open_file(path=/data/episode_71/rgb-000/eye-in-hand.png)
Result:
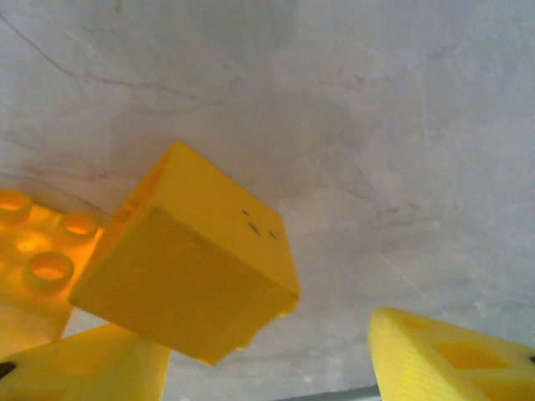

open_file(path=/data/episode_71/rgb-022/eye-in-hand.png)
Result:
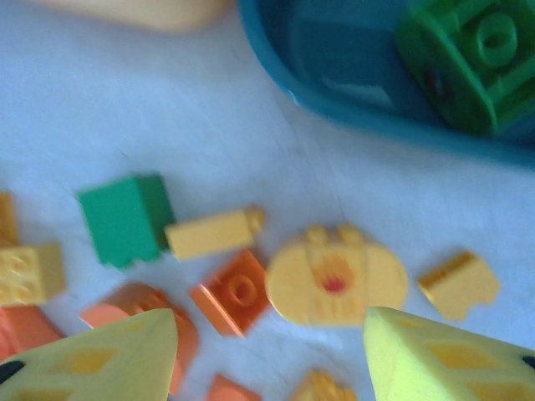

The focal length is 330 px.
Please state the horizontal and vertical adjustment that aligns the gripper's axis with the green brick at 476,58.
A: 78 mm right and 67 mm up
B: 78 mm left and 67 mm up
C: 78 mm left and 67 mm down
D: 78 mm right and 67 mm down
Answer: A
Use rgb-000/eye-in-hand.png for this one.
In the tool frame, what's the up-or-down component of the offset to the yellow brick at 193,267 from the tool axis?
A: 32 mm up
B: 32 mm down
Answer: A
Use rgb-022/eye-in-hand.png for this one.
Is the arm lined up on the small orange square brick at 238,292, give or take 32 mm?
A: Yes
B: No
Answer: B
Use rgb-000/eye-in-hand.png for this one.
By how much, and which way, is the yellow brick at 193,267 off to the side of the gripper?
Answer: 15 mm left
